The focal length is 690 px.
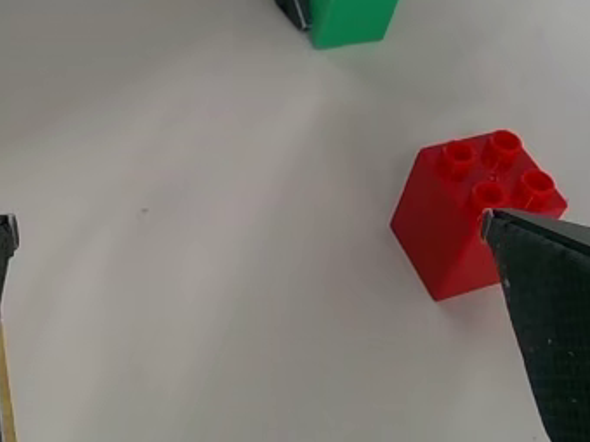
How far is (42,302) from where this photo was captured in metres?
0.193

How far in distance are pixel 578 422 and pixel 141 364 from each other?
0.127 m

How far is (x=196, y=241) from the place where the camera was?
8.38 inches

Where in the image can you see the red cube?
[476,212]

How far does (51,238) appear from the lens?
206 mm

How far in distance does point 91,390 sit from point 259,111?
117 mm

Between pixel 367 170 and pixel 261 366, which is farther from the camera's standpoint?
pixel 367 170

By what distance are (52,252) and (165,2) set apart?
13.0 cm

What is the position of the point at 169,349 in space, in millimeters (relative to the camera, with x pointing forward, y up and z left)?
(190, -35, 35)

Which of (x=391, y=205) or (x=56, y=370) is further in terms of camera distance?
(x=391, y=205)

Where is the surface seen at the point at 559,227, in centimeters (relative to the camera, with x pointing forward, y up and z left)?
(9.4, -0.1, -3.4)

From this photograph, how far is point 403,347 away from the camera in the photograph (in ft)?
0.655

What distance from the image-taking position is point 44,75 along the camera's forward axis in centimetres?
24.8

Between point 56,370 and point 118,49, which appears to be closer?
point 56,370

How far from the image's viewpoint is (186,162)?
232 mm

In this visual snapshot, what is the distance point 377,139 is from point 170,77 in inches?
3.17

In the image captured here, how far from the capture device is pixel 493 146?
199 mm

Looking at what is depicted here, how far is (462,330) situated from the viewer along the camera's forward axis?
205 millimetres
